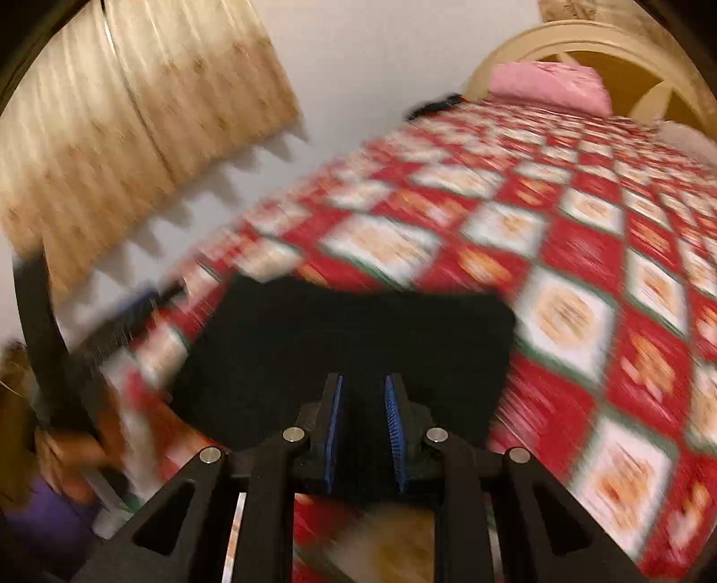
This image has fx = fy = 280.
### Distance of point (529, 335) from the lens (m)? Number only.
0.180

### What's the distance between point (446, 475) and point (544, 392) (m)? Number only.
0.138

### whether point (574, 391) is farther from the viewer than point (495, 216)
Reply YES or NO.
NO.

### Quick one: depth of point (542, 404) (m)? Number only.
0.144

